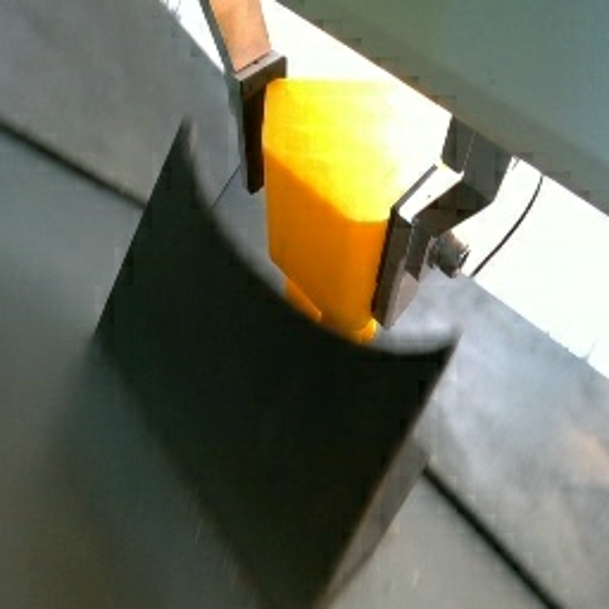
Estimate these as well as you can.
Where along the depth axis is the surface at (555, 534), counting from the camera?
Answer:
Roughly 27.2 cm from the viewpoint.
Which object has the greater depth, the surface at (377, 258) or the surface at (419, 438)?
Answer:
It would be the surface at (419, 438).
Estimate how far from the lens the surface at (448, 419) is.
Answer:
Roughly 32.0 cm from the viewpoint.
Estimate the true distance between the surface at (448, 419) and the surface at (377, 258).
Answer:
Approximately 24.7 cm.
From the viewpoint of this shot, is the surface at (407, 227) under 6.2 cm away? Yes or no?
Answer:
No
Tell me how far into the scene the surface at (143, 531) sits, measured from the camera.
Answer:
Approximately 9.6 cm.
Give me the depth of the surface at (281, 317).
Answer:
It's roughly 11.3 cm from the lens.
